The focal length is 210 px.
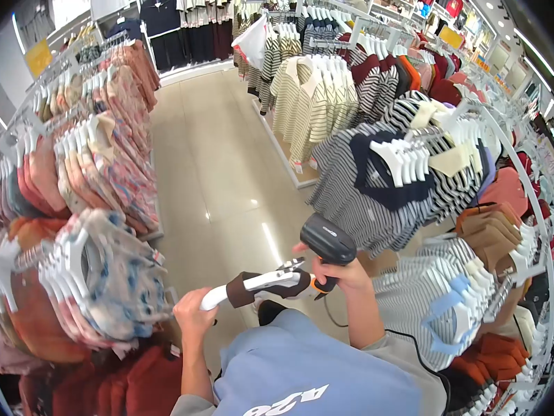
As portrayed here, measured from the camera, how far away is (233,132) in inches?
78.84

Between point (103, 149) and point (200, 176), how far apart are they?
112.5cm

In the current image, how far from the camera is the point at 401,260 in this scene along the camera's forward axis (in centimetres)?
67.2

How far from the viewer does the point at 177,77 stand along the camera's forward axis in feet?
7.712

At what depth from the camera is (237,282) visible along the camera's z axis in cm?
43.1

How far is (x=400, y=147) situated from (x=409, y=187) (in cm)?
12.8

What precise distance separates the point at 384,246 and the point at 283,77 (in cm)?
93.2

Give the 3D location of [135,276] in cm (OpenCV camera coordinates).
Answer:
(-54.2, 26.0, 65.8)

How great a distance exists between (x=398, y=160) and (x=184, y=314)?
2.212 feet

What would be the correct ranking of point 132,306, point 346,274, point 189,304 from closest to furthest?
point 346,274
point 189,304
point 132,306

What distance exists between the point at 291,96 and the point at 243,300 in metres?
0.976

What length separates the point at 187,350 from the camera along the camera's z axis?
0.359 m

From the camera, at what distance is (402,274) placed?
2.015 feet

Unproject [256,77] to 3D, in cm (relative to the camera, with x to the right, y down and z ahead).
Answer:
(-14.4, -97.9, 138.2)

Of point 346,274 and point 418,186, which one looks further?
point 418,186

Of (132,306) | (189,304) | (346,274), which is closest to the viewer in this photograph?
(346,274)

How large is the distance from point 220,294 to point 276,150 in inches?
68.08

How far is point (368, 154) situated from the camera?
65.9 centimetres

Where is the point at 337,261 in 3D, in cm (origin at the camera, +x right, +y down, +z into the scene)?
(10.0, 8.6, 33.2)

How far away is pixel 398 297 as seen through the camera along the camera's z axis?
665 mm

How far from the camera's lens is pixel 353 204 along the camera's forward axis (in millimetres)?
795
